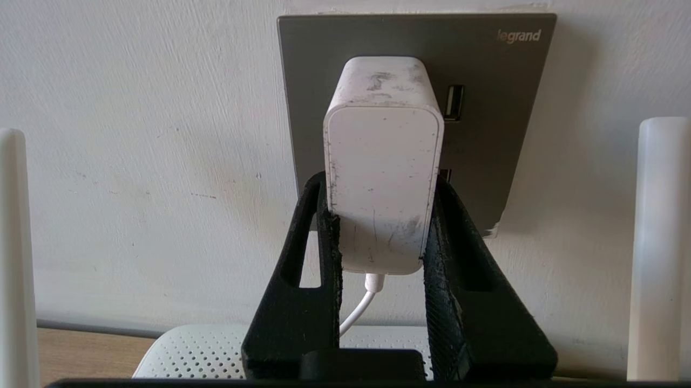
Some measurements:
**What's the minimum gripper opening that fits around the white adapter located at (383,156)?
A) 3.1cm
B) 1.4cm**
A

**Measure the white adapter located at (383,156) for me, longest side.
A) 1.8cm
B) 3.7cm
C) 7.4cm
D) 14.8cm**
C

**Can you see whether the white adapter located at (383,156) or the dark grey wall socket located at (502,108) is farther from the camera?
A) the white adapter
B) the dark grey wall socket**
B

